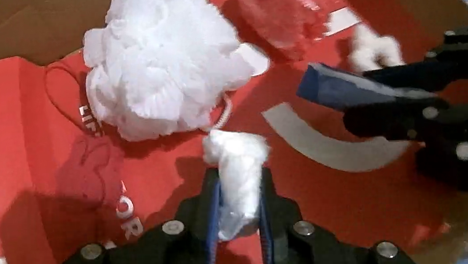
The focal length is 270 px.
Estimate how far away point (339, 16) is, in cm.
22.8
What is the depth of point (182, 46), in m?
0.121
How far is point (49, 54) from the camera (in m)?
0.176
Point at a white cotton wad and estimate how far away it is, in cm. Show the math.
Pixel: (240, 155)
Endpoints: (225, 240), (237, 132)
Span in the image = sqrt((237 - 225)^2 + (240 - 132)^2) = 109 px
Real span: about 4.8 cm
Distance from the camera = focal length * real span / span in the image = 270 * 4.8 / 109 = 11.9 cm
